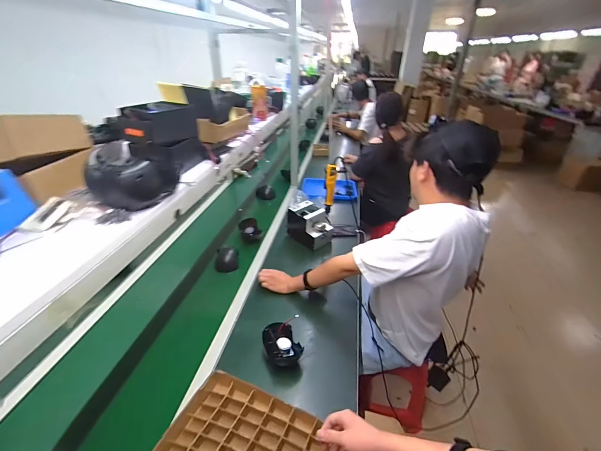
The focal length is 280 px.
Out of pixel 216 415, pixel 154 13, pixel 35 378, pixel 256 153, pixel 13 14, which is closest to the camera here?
pixel 216 415

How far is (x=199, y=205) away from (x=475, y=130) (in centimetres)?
135.9

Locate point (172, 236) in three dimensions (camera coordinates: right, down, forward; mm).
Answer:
(-630, 54, 1393)

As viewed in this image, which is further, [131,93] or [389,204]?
[389,204]

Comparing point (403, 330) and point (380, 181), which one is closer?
point (403, 330)

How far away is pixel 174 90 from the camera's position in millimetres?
769

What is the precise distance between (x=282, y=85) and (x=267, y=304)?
3.806ft

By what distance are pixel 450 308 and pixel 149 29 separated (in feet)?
6.17

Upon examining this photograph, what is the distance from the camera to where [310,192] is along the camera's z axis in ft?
5.96

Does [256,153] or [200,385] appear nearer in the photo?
[200,385]

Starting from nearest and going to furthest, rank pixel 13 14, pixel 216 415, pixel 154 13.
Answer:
1. pixel 216 415
2. pixel 13 14
3. pixel 154 13

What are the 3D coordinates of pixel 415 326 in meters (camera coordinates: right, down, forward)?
(0.394, 0.346, 0.974)

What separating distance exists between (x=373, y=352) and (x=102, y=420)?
826mm

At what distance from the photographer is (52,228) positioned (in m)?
0.48

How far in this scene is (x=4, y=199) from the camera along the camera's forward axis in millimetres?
483

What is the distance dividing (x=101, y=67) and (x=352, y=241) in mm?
1394

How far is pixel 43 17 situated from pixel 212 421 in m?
1.45

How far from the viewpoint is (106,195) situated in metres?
0.49

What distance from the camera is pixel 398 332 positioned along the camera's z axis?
3.283 feet

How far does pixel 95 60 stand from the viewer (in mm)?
1234

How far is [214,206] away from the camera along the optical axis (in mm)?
1700

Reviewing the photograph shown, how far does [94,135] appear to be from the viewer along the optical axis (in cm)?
68.4

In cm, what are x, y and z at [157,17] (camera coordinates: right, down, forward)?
(-67.7, -98.8, 134.8)
